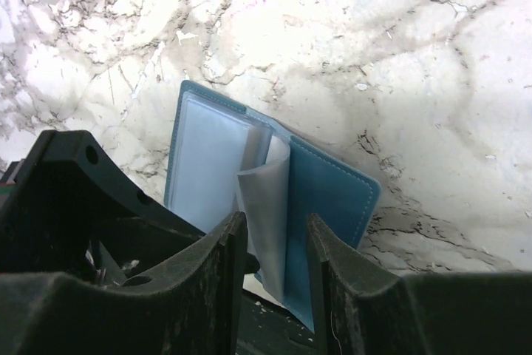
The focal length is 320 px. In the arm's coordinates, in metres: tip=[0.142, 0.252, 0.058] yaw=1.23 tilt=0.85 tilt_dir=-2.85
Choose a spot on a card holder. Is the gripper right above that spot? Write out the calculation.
Card holder: pixel (296, 183)
Going straight down, the gripper lands at: (305, 205)
Error right in the image ≈ -0.006 m
Error up in the image ≈ 0.011 m
Image right, in the arm's axes = (cos(yaw), sin(yaw)) = (cos(1.23), sin(1.23)) = (0.334, 0.942)
Image up, in the arm's axes = (-sin(yaw), cos(yaw)) = (-0.942, 0.334)
Move = error right × image right + error up × image up = -0.006 × (0.334, 0.942) + 0.011 × (-0.942, 0.334) = (-0.012, -0.002) m
Target = tip + move = (0.142, 0.252) + (-0.012, -0.002) = (0.130, 0.250) m
Length of the move = √((-0.012)² + (-0.002)²) = 0.012 m
Lined up (within 0.02 m)? 0.012 < 0.02, so yes
